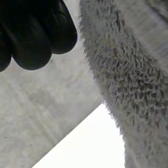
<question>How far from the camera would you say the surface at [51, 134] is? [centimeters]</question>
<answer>69.2</answer>
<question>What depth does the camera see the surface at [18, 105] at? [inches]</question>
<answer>25.8</answer>
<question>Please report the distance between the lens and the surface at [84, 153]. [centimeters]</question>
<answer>58.9</answer>
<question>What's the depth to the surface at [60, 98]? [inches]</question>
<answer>27.5</answer>
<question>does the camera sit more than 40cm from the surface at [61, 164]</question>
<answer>yes</answer>
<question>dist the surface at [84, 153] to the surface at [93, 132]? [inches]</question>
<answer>2.4</answer>
